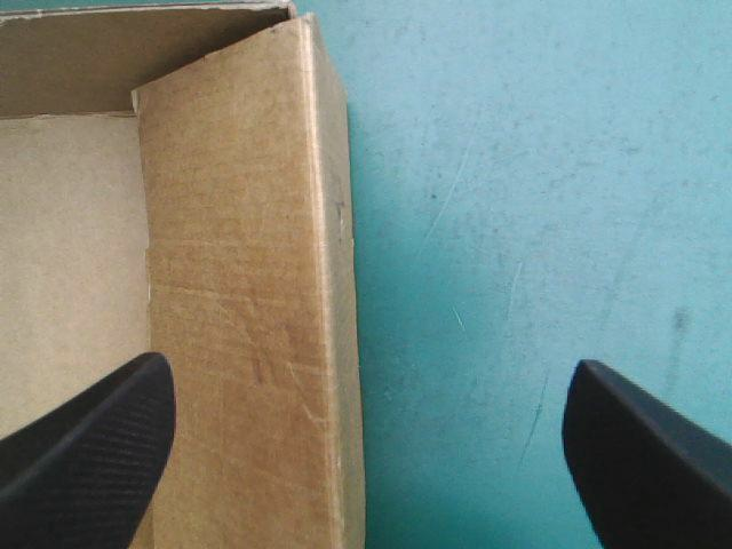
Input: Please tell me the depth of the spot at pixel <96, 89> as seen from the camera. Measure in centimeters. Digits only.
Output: 22.4
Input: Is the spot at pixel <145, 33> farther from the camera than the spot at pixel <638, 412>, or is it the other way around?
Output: spot at pixel <145, 33>
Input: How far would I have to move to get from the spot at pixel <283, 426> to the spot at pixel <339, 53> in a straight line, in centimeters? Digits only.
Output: 16.4
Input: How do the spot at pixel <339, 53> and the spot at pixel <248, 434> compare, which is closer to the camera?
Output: spot at pixel <248, 434>
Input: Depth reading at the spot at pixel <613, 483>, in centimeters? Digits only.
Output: 10.2
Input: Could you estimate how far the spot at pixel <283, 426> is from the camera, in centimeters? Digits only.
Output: 16.4
